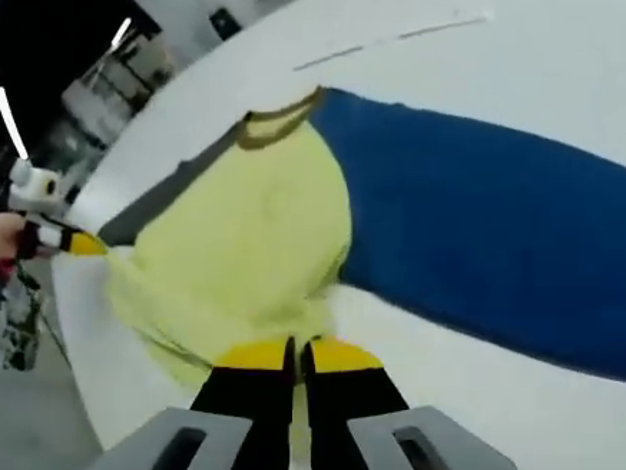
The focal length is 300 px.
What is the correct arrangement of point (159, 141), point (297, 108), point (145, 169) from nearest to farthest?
point (297, 108) < point (145, 169) < point (159, 141)

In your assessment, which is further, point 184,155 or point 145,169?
point 145,169

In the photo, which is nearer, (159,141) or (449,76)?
(449,76)

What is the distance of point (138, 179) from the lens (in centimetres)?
59.5

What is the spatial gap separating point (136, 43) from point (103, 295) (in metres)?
5.778

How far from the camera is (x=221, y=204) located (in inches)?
11.83

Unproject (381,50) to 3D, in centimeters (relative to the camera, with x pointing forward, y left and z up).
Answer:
(30.2, -8.3, 21.2)

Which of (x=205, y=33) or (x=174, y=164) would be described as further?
(x=205, y=33)

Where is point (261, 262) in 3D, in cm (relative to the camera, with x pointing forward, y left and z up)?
(21.7, 3.7, -2.0)

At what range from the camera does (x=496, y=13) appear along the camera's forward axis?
221 mm

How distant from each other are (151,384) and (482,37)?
0.448 metres

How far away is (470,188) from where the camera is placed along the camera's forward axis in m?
0.157

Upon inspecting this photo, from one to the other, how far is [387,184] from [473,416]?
147 mm

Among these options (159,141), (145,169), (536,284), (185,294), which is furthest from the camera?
(159,141)

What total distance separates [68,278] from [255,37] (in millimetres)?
874

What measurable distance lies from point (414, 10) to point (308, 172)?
302 millimetres

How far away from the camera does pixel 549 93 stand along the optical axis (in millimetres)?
149

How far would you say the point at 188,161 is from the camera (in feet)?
1.426

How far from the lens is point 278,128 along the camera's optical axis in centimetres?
32.0

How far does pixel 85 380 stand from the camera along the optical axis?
0.963ft

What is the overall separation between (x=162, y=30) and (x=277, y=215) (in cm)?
363.4

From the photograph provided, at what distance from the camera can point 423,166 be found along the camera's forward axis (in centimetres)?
18.4

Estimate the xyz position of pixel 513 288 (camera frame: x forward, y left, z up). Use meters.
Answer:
(0.117, -0.092, -0.027)
